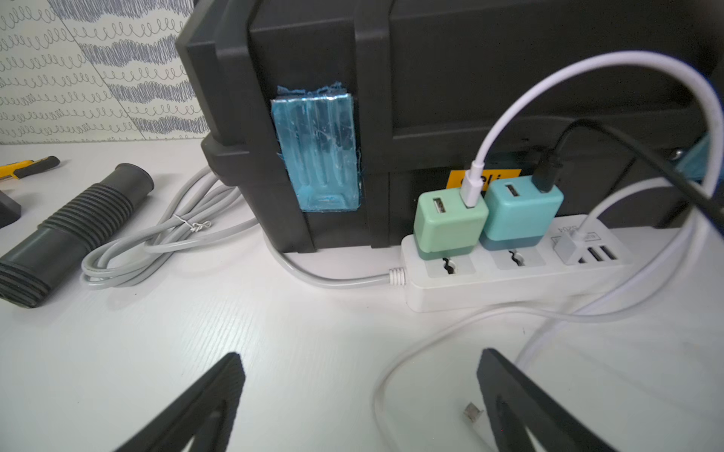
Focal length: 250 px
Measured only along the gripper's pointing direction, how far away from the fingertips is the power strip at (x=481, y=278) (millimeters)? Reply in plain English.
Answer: It's 83 mm.
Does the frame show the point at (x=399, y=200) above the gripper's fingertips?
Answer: Yes.
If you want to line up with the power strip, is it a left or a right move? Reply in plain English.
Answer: Looks like right.
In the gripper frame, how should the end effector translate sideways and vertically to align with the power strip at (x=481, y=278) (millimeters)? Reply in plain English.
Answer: It's 87 mm right and 27 mm down in the gripper's frame.
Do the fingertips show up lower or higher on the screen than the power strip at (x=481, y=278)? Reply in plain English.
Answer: In the photo, the fingertips appear lower than the power strip at (x=481, y=278).
